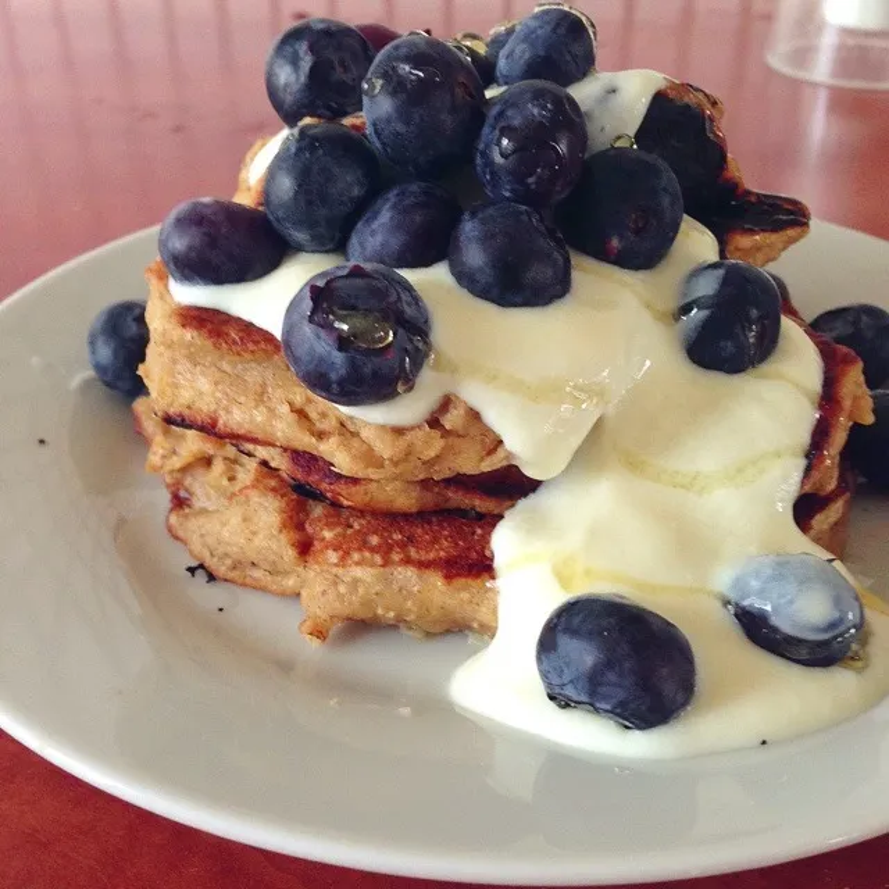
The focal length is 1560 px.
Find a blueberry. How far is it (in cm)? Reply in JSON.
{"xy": [616, 661], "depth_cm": 16.3}
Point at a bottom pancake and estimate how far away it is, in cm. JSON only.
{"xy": [350, 543], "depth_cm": 18.9}
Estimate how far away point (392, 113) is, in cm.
18.0
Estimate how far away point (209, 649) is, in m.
0.18
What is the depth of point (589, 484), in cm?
18.2
